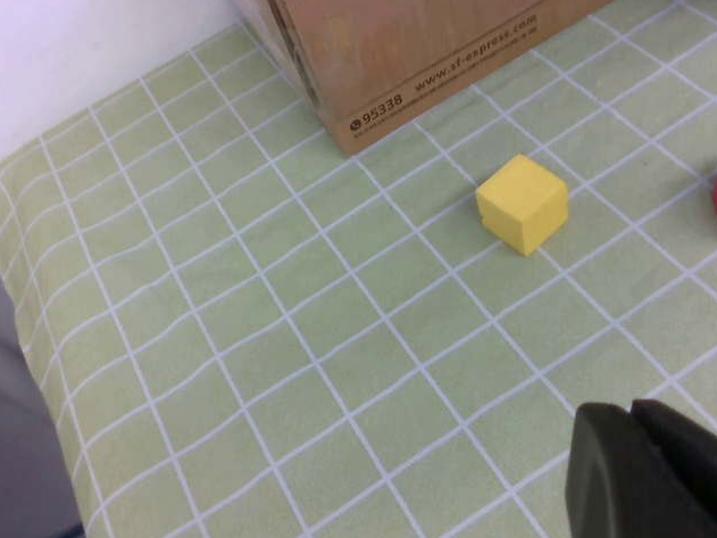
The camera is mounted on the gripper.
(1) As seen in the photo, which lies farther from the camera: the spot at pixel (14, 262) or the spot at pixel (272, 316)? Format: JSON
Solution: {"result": "spot at pixel (14, 262)"}
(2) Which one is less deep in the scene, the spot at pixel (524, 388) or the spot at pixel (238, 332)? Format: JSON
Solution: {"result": "spot at pixel (524, 388)"}
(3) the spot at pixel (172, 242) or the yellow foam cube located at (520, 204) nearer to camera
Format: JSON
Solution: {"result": "yellow foam cube located at (520, 204)"}
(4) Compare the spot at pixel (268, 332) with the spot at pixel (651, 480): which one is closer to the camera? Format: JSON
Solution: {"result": "spot at pixel (651, 480)"}
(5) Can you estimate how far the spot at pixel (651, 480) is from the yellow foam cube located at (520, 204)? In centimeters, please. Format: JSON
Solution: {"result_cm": 30.8}
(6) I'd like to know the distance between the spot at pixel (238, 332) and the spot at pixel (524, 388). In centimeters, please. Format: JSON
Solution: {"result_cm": 17.6}
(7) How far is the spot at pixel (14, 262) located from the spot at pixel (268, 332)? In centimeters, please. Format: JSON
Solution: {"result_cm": 24.2}
